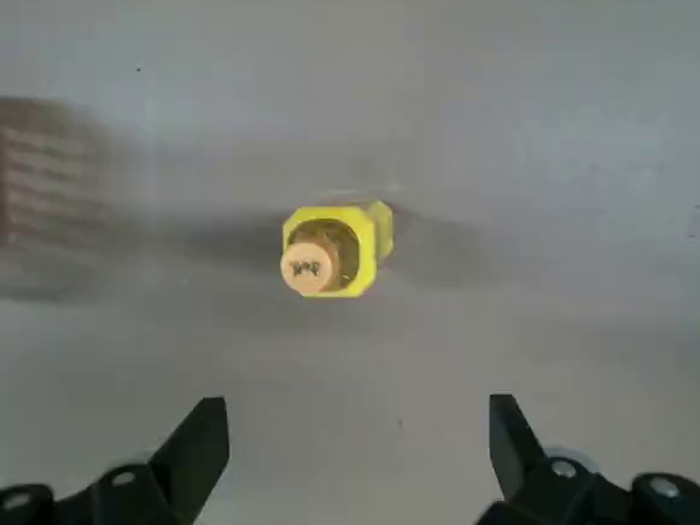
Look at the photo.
**Question:** How far forward until the jaws are level with the small yellow bottle located at x=336, y=244? (in meters)
**Answer:** 0.130

**Question:** Q: lateral offset of the small yellow bottle located at x=336, y=244 from the end effector's fingertips. (in meters) Use signs: + is right.
**Answer:** -0.023

**Question:** In the wrist cam, what up/down offset separates the end effector's pointing axis from the small yellow bottle located at x=336, y=244? (in meters) Use signs: + is down.
**Answer:** -0.036

